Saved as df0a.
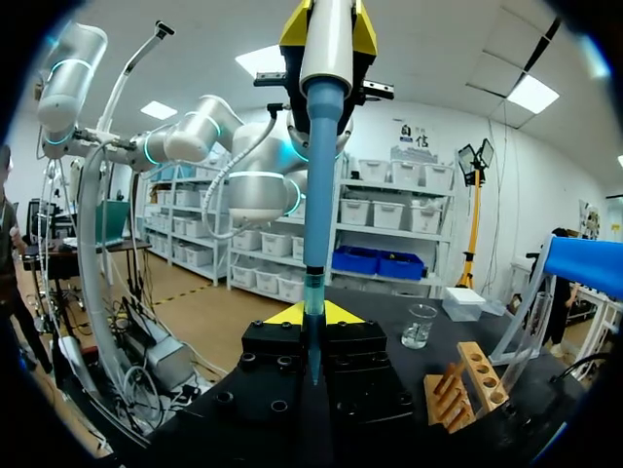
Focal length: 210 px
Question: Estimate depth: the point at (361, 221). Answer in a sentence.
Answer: The camera sees the point at (361, 221) at a depth of 1.89 m.

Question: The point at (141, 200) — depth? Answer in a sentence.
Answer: As far as I can tell, the point at (141, 200) is 3.65 m from the camera.

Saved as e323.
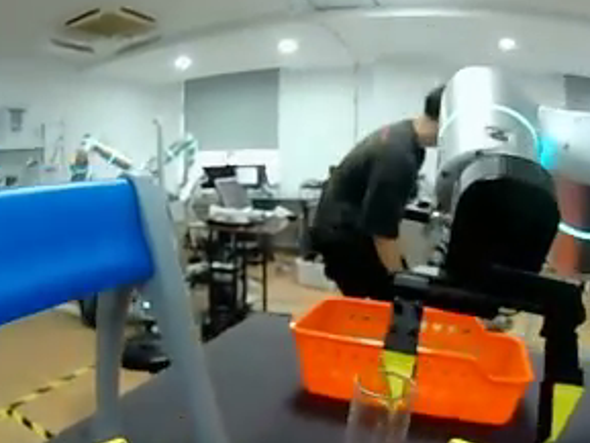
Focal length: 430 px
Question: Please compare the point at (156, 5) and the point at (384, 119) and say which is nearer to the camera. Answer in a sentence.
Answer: Between the point at (156, 5) and the point at (384, 119), the one that comes first in depth is the point at (156, 5).

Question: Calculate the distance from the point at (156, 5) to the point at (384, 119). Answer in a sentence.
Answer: The segment joining the point at (156, 5) and the point at (384, 119) has a length of 3.00 m.

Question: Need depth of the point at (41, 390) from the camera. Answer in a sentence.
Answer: The distance from the camera to the point at (41, 390) is 1.80 m.

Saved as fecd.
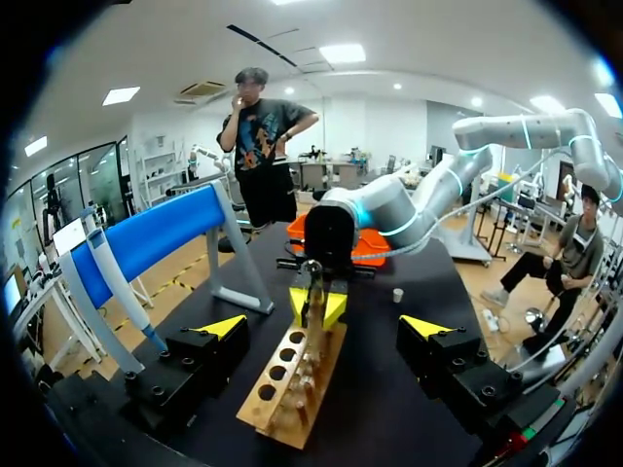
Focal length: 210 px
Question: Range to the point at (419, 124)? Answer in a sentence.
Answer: Seen from the camera, the point at (419, 124) lies at a depth of 4.14 m.

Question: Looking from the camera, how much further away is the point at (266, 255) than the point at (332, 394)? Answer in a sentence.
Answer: The extra depth of the point at (266, 255) over the point at (332, 394) is 0.38 m.

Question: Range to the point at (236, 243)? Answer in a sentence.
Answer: From the lens, the point at (236, 243) is about 0.35 m away.

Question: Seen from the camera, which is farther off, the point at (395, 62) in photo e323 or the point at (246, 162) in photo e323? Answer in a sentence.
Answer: Of the point at (395, 62) in photo e323 and the point at (246, 162) in photo e323, the one sitting further away is the point at (246, 162) in photo e323.

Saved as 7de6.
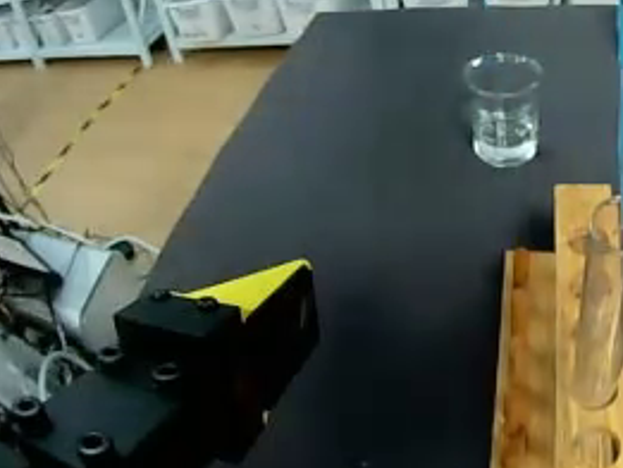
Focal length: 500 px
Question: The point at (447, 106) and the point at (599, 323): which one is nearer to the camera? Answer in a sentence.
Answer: Depth-wise, of the point at (447, 106) and the point at (599, 323), the nearer is the point at (599, 323).

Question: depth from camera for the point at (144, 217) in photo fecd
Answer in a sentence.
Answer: The point at (144, 217) in photo fecd lies at roughly 0.19 m from the camera.

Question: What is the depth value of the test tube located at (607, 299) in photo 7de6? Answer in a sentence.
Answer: The test tube located at (607, 299) in photo 7de6 appears at a camera distance of 0.14 m.

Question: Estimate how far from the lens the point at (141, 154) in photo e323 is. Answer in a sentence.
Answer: From where the picture was taken, the point at (141, 154) in photo e323 is about 5.76 m away.

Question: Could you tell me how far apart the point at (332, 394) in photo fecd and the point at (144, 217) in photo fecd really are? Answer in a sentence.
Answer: Measured point to point, the point at (332, 394) in photo fecd and the point at (144, 217) in photo fecd are 0.36 m apart.

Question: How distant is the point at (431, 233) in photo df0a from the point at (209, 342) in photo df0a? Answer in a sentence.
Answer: The segment joining the point at (209, 342) in photo df0a and the point at (431, 233) in photo df0a has a length of 2.08 m.

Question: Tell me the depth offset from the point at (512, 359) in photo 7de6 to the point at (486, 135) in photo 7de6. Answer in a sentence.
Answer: The depth offset of the point at (486, 135) in photo 7de6 relative to the point at (512, 359) in photo 7de6 is 0.11 m.

